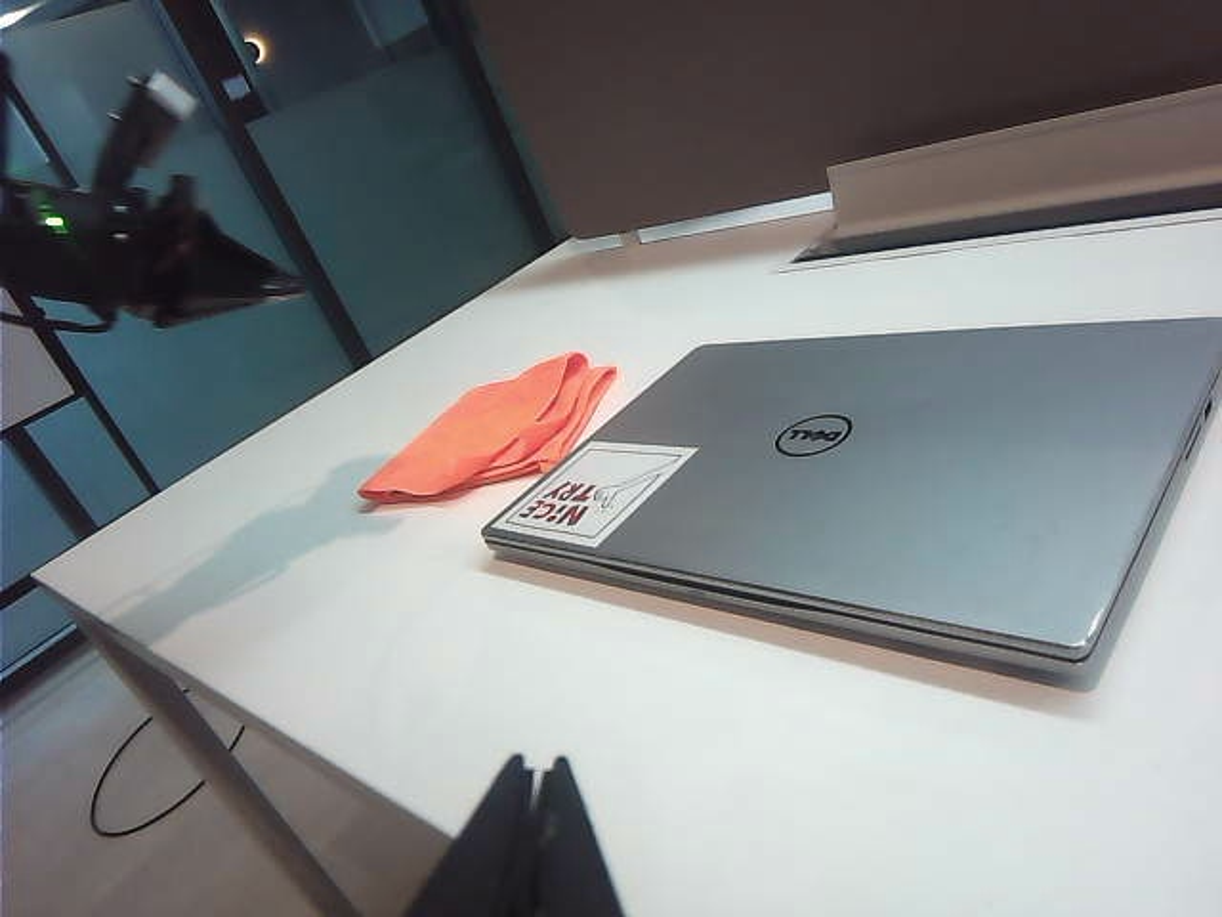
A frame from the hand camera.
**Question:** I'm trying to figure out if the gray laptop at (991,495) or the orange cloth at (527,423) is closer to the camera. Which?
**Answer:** gray laptop

